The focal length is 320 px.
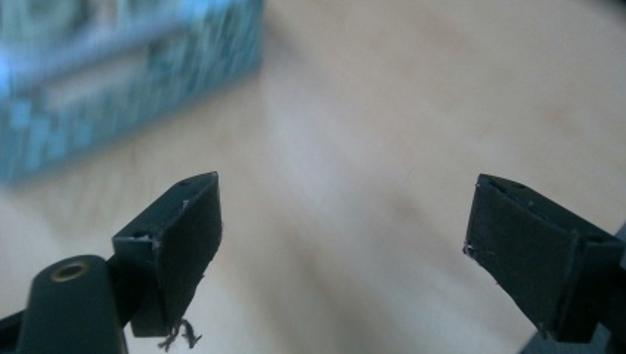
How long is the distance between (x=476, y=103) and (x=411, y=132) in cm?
6.9

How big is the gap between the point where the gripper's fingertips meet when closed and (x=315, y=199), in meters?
0.103

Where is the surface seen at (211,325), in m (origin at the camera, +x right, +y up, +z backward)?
(-0.055, -0.082, -0.175)

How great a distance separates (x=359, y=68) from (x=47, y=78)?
21.0 centimetres

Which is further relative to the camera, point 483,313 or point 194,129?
point 194,129

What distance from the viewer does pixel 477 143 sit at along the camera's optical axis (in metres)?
0.249

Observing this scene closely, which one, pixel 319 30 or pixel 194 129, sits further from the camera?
pixel 319 30

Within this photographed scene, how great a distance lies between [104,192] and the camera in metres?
0.203

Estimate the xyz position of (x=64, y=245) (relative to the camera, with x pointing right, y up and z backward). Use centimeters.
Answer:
(-14.5, -4.0, -18.6)

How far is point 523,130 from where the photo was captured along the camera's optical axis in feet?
0.852

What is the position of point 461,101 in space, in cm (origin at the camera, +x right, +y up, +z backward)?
(12.4, 6.3, -26.7)

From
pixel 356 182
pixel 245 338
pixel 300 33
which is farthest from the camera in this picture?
pixel 300 33

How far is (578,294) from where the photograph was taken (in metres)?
0.064

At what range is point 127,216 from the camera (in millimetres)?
197

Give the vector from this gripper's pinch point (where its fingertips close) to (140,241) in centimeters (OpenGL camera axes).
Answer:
(-4.2, -0.6, 5.0)

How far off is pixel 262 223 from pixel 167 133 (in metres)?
0.095

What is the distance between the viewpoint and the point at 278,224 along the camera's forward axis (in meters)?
0.205

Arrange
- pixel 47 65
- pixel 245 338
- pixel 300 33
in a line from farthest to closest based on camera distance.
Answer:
1. pixel 300 33
2. pixel 245 338
3. pixel 47 65

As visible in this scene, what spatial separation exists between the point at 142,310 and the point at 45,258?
165 mm

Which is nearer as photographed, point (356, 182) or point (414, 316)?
point (414, 316)

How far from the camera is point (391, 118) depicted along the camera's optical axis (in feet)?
0.825

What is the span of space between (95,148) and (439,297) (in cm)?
24.1

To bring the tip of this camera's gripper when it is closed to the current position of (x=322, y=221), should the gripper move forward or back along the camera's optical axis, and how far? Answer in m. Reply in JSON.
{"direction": "forward", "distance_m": 0.096}

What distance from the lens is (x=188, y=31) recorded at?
0.615ft

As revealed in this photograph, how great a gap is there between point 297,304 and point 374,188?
9.2 cm

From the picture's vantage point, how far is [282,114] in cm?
24.3

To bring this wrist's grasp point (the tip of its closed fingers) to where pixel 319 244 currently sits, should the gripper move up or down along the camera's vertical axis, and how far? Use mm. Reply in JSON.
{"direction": "down", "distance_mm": 36}
